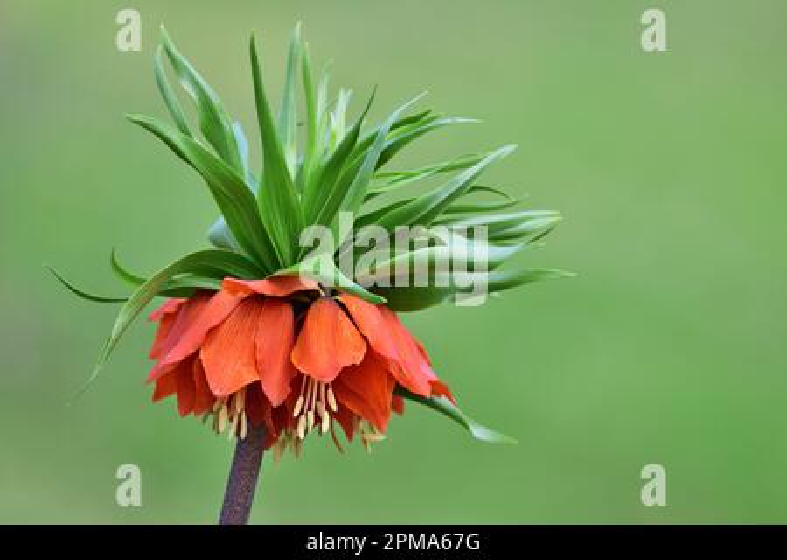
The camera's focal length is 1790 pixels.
longest dimension the flower cluster
Answer: 13.8 cm
How far is the green leaf at x=275, y=179 from me, looking through this camera?
Answer: 82.0 cm
Next, the distance between the leafy crown of bracts at x=319, y=195 and the flower cluster at x=285, y=361.
Answer: 8.2 cm
